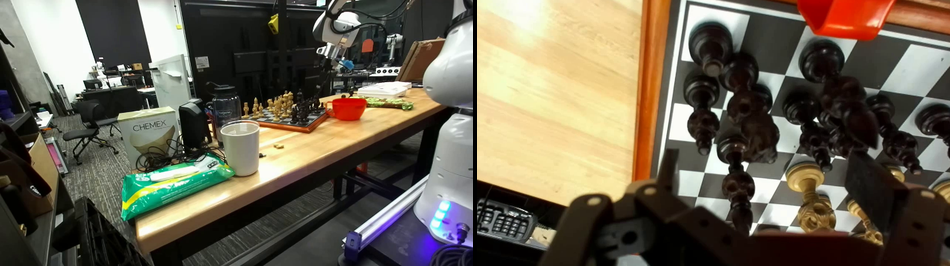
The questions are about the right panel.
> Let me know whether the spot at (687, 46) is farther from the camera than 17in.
no
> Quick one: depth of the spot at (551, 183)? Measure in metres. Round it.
0.33m
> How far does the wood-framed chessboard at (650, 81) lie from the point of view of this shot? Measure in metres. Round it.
0.24m
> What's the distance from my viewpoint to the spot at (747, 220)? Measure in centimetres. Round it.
22cm
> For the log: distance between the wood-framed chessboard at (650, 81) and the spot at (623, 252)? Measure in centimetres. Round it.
15cm
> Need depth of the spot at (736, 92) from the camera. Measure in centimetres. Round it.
21cm
